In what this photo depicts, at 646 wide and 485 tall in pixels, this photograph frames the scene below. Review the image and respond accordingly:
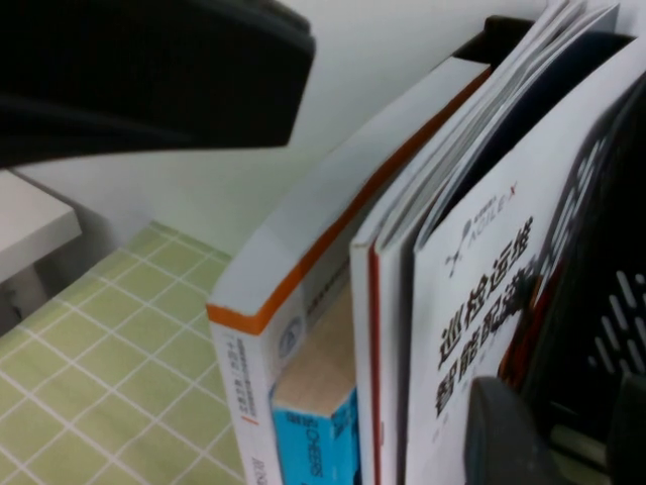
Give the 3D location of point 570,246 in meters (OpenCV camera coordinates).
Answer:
(0.132, -0.002, 0.316)

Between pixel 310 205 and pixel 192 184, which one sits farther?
pixel 192 184

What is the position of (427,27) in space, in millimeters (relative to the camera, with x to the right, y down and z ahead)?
(72, -143, 396)

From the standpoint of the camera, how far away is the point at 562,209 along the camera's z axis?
0.271m

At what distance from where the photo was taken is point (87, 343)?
19.25 inches

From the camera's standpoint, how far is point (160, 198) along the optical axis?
1.919 ft

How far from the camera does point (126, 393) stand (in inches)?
17.84

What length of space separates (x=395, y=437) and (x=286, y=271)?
0.069m

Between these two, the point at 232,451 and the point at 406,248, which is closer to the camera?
the point at 406,248

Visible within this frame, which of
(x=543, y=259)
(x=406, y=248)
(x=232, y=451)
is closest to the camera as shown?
(x=406, y=248)

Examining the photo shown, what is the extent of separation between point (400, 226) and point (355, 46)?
0.301 meters

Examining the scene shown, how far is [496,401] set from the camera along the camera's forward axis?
99 millimetres

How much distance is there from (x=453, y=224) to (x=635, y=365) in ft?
0.948

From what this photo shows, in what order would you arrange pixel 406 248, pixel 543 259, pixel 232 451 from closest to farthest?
pixel 406 248, pixel 543 259, pixel 232 451

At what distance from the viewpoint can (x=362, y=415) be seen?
0.186 m

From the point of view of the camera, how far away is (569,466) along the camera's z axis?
41.9cm

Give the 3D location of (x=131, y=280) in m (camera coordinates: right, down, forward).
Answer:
(-0.162, 0.027, 0.540)

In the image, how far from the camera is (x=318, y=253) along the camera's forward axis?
0.603ft

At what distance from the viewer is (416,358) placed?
0.176 metres

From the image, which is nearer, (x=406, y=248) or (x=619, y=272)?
(x=406, y=248)

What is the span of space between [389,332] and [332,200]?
2.09 inches

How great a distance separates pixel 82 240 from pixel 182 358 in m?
0.281

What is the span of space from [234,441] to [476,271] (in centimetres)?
27.8
